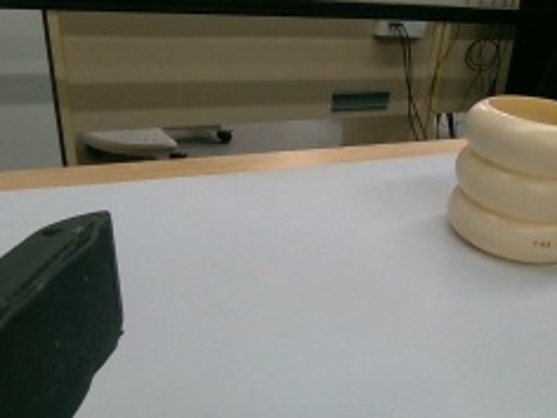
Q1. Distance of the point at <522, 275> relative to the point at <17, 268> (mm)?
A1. Somewhere around 333 millimetres.

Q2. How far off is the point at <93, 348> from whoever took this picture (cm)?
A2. 8.3 centimetres, roughly.

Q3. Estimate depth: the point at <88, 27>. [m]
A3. I'd say 1.305 metres.

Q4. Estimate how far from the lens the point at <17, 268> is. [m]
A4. 0.072 metres or so.

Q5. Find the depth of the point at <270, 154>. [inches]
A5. The depth is 22.2 inches.

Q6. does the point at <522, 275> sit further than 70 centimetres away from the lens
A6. no

